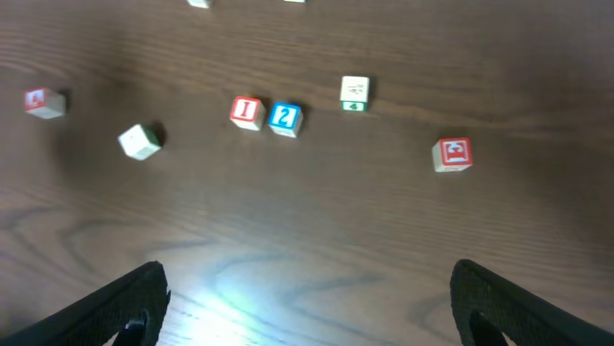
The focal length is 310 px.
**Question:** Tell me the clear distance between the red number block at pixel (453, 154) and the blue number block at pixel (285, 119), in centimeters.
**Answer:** 15.2

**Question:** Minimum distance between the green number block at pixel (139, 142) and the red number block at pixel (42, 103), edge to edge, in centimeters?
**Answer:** 12.9

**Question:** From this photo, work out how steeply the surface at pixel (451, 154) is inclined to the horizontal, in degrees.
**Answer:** 0

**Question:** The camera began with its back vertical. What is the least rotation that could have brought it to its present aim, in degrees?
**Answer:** 76

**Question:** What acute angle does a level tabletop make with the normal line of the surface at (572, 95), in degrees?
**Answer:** 90

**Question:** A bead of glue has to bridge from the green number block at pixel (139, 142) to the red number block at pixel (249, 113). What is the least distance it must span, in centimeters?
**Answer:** 10.4

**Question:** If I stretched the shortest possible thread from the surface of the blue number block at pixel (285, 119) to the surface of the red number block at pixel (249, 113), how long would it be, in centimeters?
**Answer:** 1.5

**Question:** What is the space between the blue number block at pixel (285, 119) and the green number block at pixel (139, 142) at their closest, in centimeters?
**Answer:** 14.8

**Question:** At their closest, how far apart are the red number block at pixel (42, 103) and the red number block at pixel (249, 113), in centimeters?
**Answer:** 26.2

